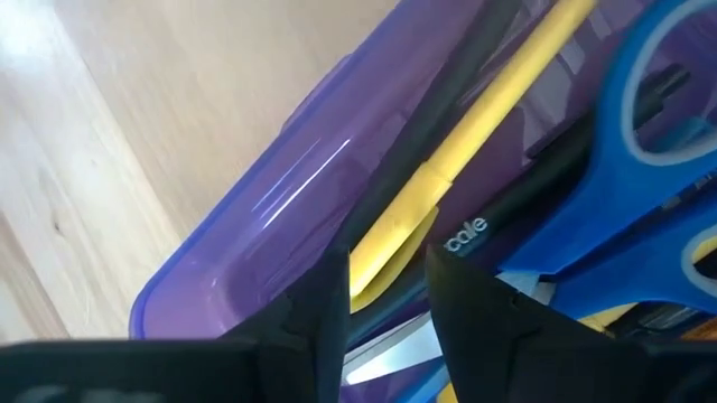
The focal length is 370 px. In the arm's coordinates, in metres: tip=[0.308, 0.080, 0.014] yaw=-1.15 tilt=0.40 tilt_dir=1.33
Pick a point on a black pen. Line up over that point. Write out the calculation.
Black pen: pixel (523, 195)
Spot straight below the gripper: (403, 254)
Error right in the picture ≈ 0.035 m
Error up in the picture ≈ 0.020 m
Picture right, in the arm's axes = (cos(yaw), sin(yaw)) = (cos(-1.15), sin(-1.15)) = (0.408, -0.913)
Picture up, in the arm's axes = (-sin(yaw), cos(yaw)) = (0.913, 0.408)
Move = error right × picture right + error up × picture up = 0.035 × (0.408, -0.913) + 0.020 × (0.913, 0.408) = (0.033, -0.024) m
Goal = tip + move = (0.308, 0.080) + (0.033, -0.024) = (0.341, 0.056) m
Distance to move = √(0.033² + (-0.024)²) = 0.041 m
Lined up already (within 0.02 m)? 0.041 ≥ 0.02, so no
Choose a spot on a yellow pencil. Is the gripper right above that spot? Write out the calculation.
Yellow pencil: pixel (482, 123)
Spot straight below the gripper: (403, 254)
Error right in the picture ≈ 0.023 m
Error up in the picture ≈ 0.041 m
Picture right, in the arm's axes = (cos(yaw), sin(yaw)) = (cos(-1.15), sin(-1.15)) = (0.408, -0.913)
Picture up, in the arm's axes = (-sin(yaw), cos(yaw)) = (0.913, 0.408)
Move = error right × picture right + error up × picture up = 0.023 × (0.408, -0.913) + 0.041 × (0.913, 0.408) = (0.047, -0.004) m
Goal = tip + move = (0.308, 0.080) + (0.047, -0.004) = (0.355, 0.076) m
Distance to move = √(0.047² + (-0.004)²) = 0.047 m
Lined up (within 0.02 m)? 0.047 ≥ 0.02, so no
